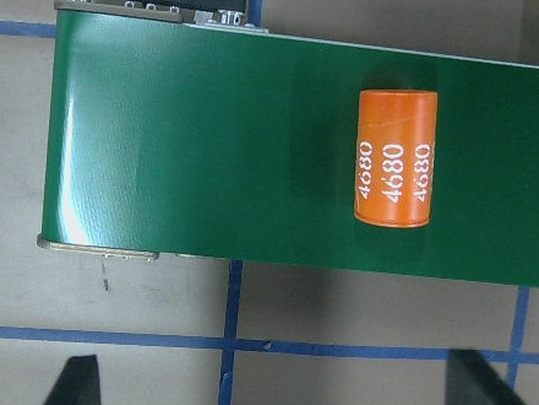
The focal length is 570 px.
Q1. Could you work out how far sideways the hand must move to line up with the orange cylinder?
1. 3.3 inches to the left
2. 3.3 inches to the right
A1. 2

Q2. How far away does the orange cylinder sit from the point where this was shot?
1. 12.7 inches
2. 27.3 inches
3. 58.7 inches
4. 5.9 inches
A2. 1

